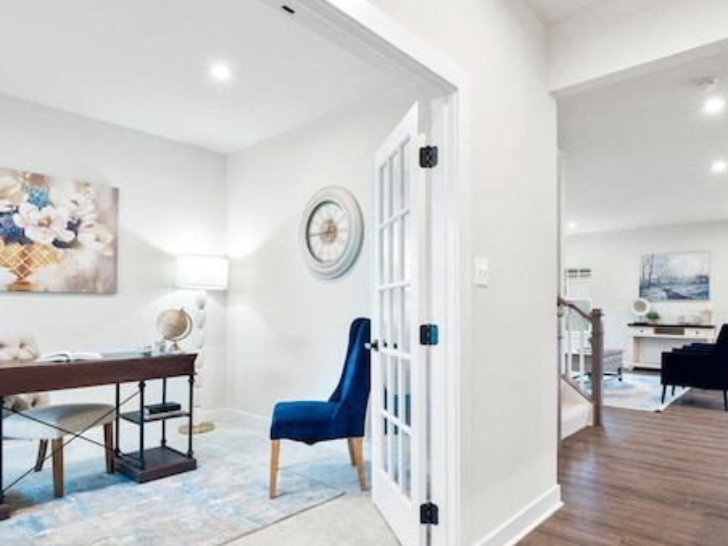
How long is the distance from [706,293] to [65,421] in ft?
29.2

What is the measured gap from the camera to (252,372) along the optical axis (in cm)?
457

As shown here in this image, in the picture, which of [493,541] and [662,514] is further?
[662,514]

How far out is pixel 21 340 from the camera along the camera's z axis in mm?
3352

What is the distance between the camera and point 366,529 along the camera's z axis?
2285mm

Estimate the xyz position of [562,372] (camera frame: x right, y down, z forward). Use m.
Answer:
(1.99, 1.00, 4.56)

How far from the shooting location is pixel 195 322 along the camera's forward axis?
14.8 feet

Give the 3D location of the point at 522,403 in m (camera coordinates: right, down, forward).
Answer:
(0.78, 0.64, 2.24)

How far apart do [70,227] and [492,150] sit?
347cm

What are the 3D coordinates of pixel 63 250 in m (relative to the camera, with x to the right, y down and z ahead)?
(-2.32, -0.16, 4.04)

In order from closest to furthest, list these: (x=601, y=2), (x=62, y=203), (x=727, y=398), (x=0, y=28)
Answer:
(x=601, y=2) < (x=0, y=28) < (x=62, y=203) < (x=727, y=398)

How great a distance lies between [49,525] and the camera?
8.10 ft

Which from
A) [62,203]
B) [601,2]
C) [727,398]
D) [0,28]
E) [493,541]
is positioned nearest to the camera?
[493,541]

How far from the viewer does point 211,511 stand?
2.57 m

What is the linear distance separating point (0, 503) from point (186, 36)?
2.72 metres

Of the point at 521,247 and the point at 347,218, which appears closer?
the point at 521,247

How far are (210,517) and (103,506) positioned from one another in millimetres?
648

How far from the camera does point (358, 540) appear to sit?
2.17 m

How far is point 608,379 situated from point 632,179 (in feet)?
10.7

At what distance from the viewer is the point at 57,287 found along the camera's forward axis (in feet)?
13.1

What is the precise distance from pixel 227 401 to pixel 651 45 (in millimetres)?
4427

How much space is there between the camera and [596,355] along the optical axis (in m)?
4.45

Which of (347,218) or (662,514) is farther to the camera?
(347,218)
